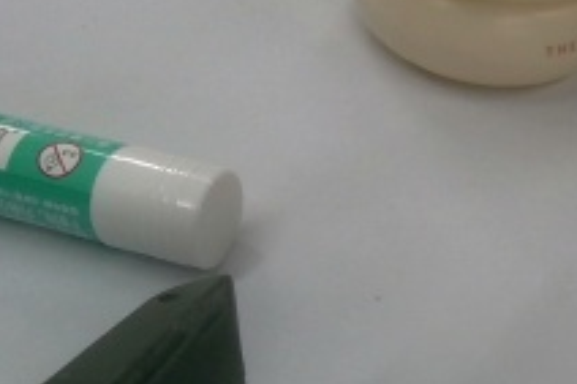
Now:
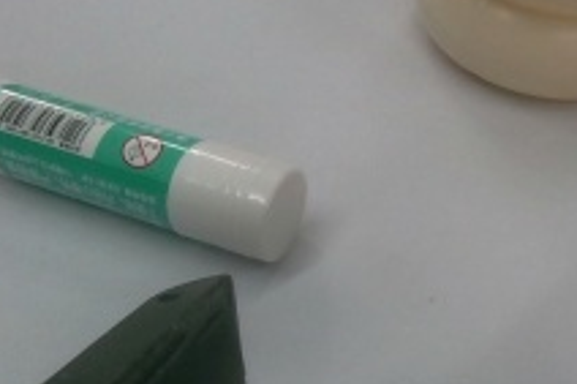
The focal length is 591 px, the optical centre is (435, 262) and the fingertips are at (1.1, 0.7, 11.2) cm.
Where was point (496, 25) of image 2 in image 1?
[434, 14]
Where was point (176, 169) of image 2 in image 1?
[97, 177]
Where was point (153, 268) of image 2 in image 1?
[82, 281]
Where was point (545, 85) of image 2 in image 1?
[488, 73]
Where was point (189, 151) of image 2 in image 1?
[110, 157]
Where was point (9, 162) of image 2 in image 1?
out of view
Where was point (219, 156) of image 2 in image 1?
[144, 161]
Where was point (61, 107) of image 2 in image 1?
out of view
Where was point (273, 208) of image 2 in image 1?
[205, 213]
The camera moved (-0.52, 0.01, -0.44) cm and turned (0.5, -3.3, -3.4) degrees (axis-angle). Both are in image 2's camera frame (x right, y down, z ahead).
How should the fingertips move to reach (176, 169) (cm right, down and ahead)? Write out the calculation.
Same point in image 1: (97, 177)
Lens distortion: small
Without the rotation = (97, 177) rotated by (-0.5, 3.3, 3.4) degrees = (146, 166)
Parallax in x = 146 - 176 = -30 px
Pixels from centre = 146 - 435 = -289 px
Depth = (focal length * move right - pixels from centre * move ahead) / parallax = (591 * (-0.52) - (-289) * (-0.44)) / (-30) = (-307.32 - 127.16) / (-30) = -434.48 / (-30) = 14.5 cm
Right of the camera = (x - centre x) * depth / focal length = (176 - 435) * 14.5 / 591 = -6.4 cm
Down from the camera = (y - centre y) * depth / focal length = (169 - 262) * 14.5 / 591 = -2.3 cm
From the fingertips = (right, down, depth) - fingertips = (-6.4, -2.3, 14.5) - (1.1, 0.7, 11.2) = (-7.5, -3.0, 3.3) cm
Between the fingers? no
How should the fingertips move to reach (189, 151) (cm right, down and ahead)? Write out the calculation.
Same point in image 1: (110, 157)
Lens distortion: small
Without the rotation = (110, 157) rotated by (-0.5, 3.3, 3.4) degrees = (160, 148)
Parallax in x = 160 - 189 = -29 px
Pixels from centre = 160 - 435 = -275 px
Depth = (focal length * move right - pixels from centre * move ahead) / parallax = (591 * (-0.52) - (-275) * (-0.44)) / (-29) = (-307.32 - 121) / (-29) = -428.32 / (-29) = 14.8 cm
Right of the camera = (x - centre x) * depth / focal length = (189 - 435) * 14.8 / 591 = -6.2 cm
Down from the camera = (y - centre y) * depth / focal length = (151 - 262) * 14.8 / 591 = -2.8 cm
From the fingertips = (right, down, depth) - fingertips = (-6.2, -2.8, 14.8) - (1.1, 0.7, 11.2) = (-7.3, -3.5, 3.6) cm
Between the fingers? no
